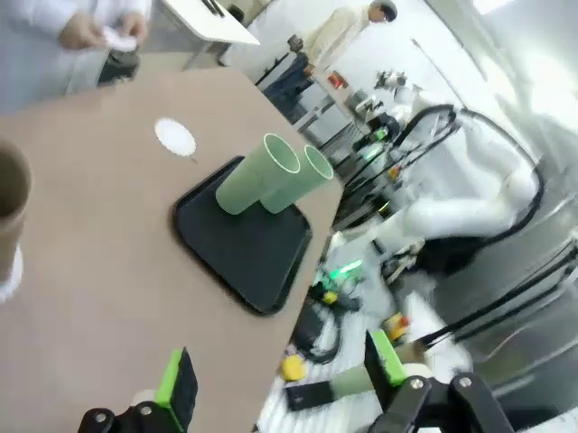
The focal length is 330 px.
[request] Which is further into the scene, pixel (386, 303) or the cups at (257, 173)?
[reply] Pixel (386, 303).
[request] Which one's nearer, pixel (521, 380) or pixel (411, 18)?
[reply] Pixel (521, 380).
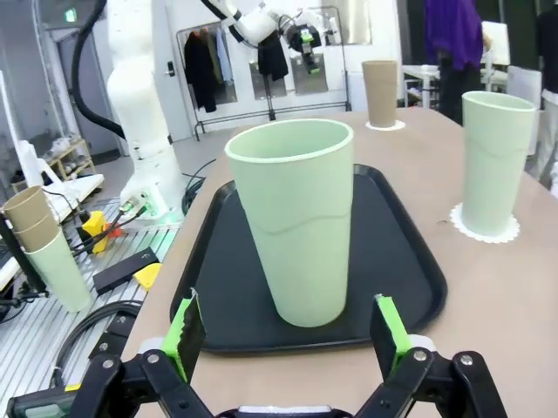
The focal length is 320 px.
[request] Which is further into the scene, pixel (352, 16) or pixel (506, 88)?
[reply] Pixel (352, 16).
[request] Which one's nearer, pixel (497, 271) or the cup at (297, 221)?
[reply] The cup at (297, 221).
